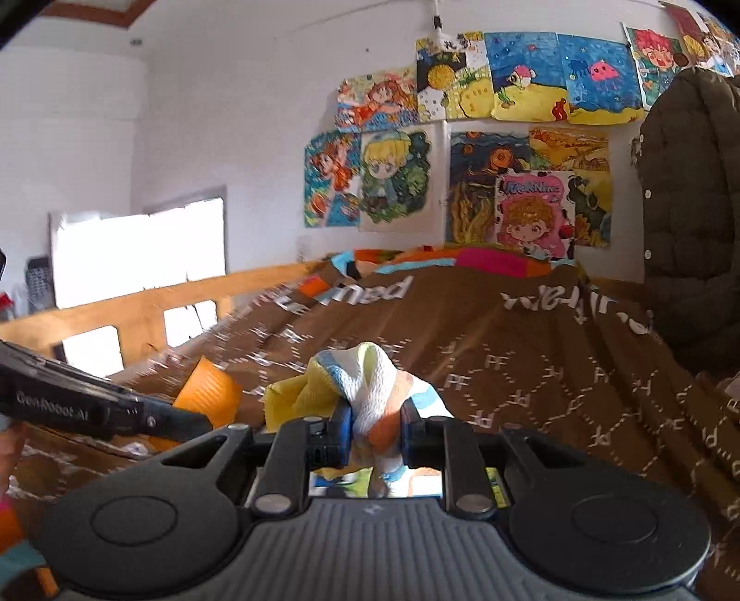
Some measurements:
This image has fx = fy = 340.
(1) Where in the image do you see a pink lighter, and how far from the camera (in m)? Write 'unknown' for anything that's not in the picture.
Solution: unknown
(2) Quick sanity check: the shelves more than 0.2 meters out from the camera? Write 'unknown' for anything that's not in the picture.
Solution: unknown
